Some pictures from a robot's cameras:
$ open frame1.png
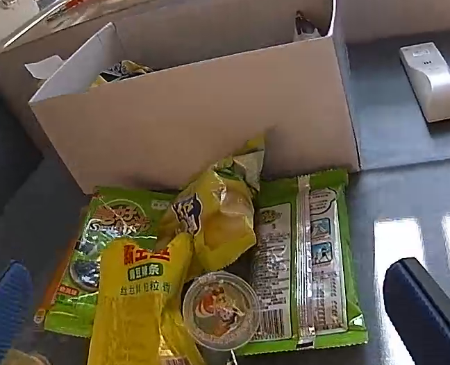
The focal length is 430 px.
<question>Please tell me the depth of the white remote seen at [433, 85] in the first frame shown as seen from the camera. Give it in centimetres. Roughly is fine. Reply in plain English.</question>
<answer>The white remote seen at [433, 85] in the first frame shown sits 35 cm from the camera.</answer>
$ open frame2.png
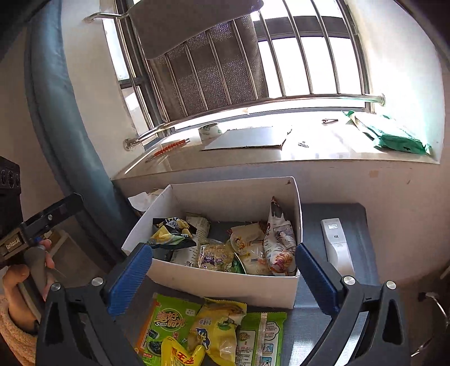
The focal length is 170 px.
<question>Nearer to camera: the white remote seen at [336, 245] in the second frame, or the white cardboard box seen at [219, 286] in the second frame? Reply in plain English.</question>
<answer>Weighing the white remote seen at [336, 245] in the second frame against the white cardboard box seen at [219, 286] in the second frame for camera distance, the nearer is the white cardboard box.</answer>
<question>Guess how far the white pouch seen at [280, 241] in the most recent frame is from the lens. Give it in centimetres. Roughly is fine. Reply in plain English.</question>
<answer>The z-distance from the camera to the white pouch seen at [280, 241] in the most recent frame is 27 cm.</answer>
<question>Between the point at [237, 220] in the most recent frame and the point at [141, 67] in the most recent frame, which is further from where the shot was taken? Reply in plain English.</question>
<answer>As for the point at [141, 67] in the most recent frame and the point at [237, 220] in the most recent frame, the farther away is the point at [141, 67] in the most recent frame.</answer>
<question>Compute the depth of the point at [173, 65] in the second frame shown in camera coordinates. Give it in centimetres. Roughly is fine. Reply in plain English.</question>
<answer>The range from the camera to the point at [173, 65] in the second frame shown is 69 cm.</answer>
